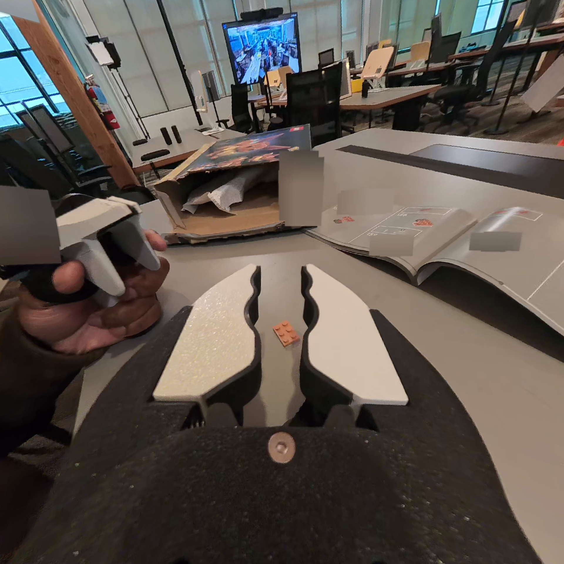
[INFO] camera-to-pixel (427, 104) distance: 4.3 m.
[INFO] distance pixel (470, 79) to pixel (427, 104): 1.3 m.
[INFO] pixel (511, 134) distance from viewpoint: 2.8 m.
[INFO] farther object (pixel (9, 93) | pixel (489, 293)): Pixel (9, 93).
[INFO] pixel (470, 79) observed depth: 3.1 m.
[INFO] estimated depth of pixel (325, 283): 0.1 m.
